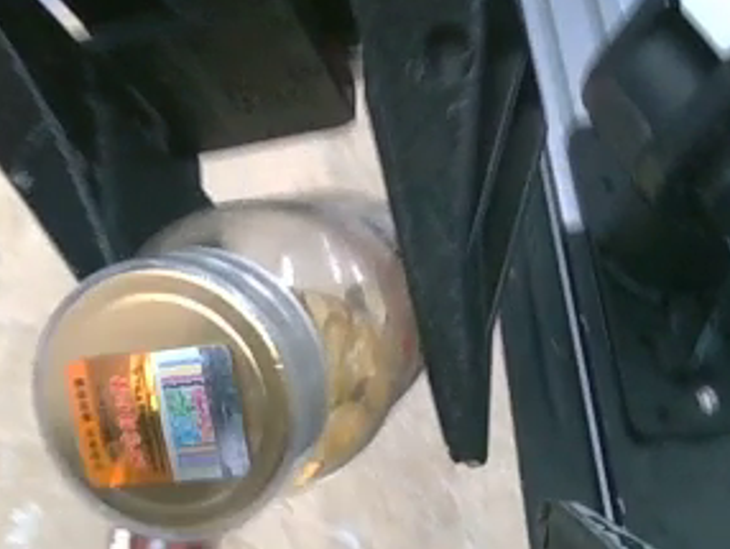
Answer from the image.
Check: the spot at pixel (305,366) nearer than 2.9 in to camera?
no
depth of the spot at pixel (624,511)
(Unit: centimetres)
43.9 cm
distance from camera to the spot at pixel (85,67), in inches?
6.9 in
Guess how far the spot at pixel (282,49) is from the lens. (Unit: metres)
0.173 m
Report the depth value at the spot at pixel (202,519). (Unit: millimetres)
134 mm
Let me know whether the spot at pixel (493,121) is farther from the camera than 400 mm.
no
